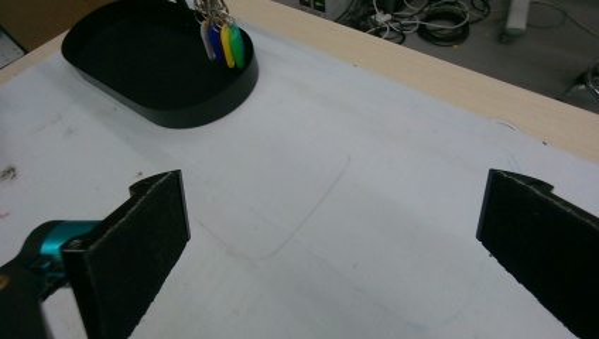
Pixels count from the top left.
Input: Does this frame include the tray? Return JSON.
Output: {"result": true}
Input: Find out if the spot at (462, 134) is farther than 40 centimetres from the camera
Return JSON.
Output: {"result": false}
